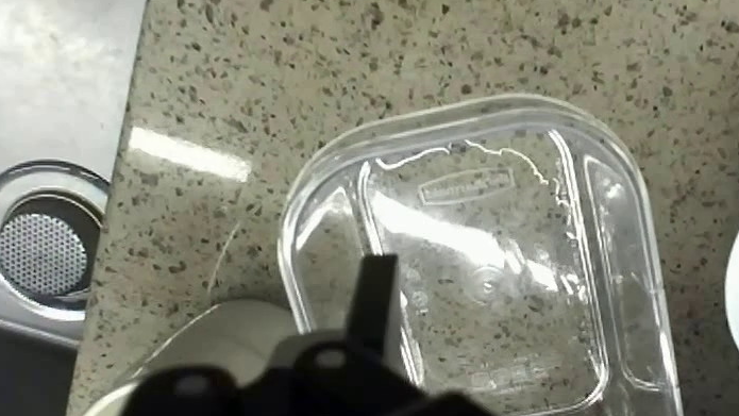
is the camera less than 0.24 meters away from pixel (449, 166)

nope

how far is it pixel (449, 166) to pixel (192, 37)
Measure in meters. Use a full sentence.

distance from pixel (449, 166) to pixel (192, 37) is roughly 0.120 meters

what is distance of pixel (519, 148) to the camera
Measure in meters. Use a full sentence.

From where the picture was taken, pixel (519, 148) is about 0.336 meters away.

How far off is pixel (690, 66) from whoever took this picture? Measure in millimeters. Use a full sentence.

Pixel (690, 66) appears at a camera distance of 317 millimeters.

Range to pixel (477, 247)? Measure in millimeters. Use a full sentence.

The camera sees pixel (477, 247) at a depth of 354 millimeters.

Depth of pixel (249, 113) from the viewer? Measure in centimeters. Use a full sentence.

Seen from the camera, pixel (249, 113) lies at a depth of 34.6 centimeters.

